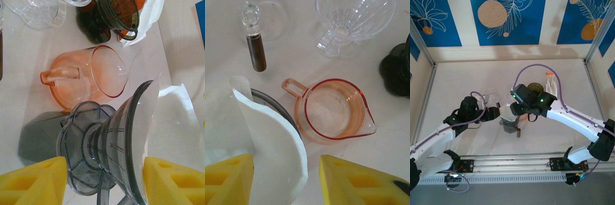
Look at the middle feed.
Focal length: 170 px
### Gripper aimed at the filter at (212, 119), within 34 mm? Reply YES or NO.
NO.

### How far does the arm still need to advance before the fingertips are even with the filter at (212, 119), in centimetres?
3.8 cm.

